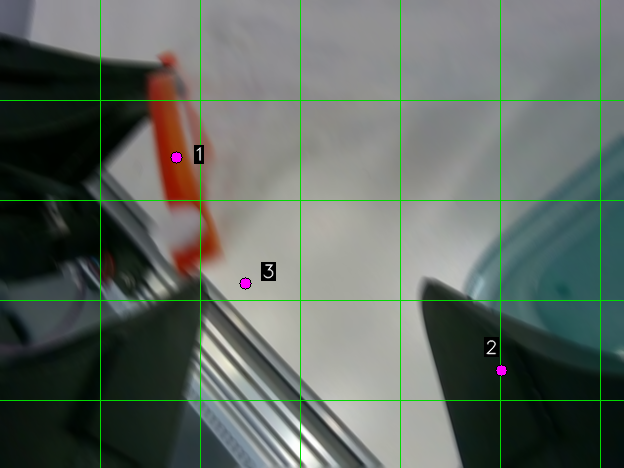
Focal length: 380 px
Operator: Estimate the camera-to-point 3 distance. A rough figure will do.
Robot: around 42 cm
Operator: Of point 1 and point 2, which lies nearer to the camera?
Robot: point 2
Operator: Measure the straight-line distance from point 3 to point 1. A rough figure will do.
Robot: around 27 cm
